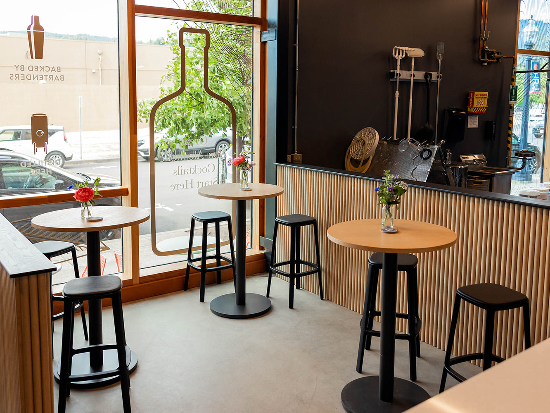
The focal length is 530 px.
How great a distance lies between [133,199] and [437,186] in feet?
7.84

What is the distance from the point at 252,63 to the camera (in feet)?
16.2

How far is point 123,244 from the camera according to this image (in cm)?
437

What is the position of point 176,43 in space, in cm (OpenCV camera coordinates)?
(-83, -138, 447)

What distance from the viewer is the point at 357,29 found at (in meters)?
5.15

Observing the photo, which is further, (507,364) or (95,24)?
(95,24)

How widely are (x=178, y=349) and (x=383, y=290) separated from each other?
1.50 meters

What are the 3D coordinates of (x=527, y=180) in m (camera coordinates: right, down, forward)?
(3.67, -0.37, 7.64)

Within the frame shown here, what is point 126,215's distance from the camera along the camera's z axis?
3243mm

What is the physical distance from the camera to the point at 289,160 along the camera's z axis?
486 cm

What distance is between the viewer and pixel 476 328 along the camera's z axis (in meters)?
3.21

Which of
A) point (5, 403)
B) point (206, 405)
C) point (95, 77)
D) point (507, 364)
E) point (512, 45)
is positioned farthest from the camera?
point (512, 45)

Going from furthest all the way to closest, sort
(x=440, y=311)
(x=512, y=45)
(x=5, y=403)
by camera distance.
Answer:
1. (x=512, y=45)
2. (x=440, y=311)
3. (x=5, y=403)

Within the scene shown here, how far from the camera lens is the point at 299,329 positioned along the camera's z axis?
378cm

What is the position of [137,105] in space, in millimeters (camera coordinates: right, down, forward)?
(-1130, -827, 4316)

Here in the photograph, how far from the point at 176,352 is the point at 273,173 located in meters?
2.03

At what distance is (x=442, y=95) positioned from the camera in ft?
20.0

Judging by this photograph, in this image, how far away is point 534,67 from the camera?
734 centimetres

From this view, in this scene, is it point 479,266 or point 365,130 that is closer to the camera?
point 479,266

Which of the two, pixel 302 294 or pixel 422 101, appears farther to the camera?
pixel 422 101

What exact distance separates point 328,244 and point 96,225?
2.00m

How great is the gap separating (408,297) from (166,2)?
3.06 meters

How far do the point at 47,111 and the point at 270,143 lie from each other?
6.28ft
